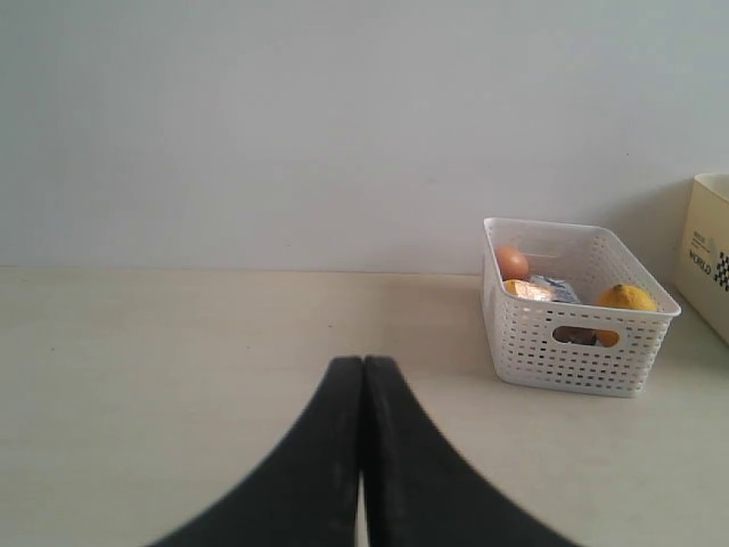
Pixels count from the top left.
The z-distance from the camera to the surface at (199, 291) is 25.0 in.
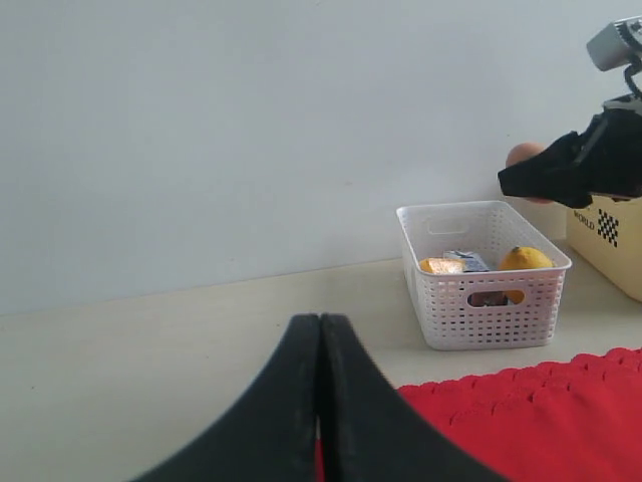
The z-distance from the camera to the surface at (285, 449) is 2.5 in.
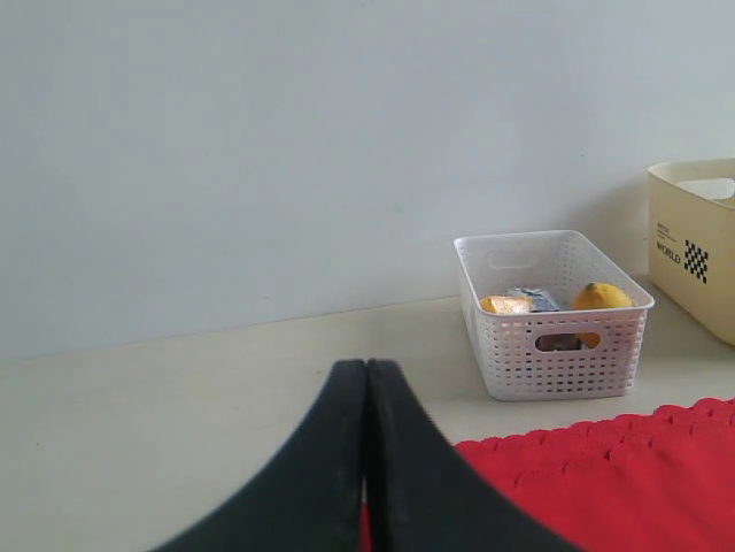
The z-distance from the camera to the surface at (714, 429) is 14.9 in.
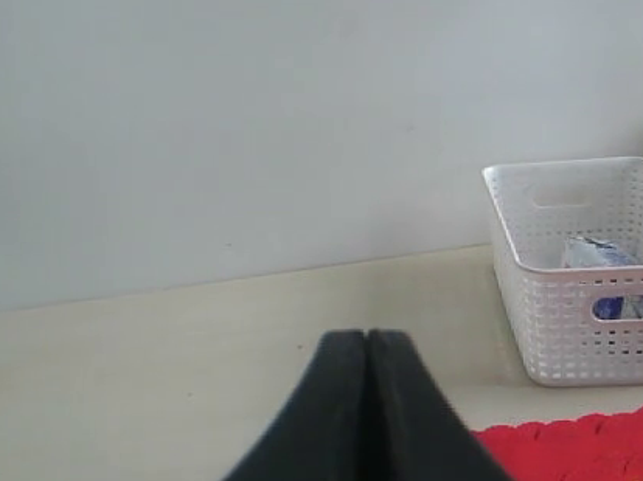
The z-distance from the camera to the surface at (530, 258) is 26.2 in.
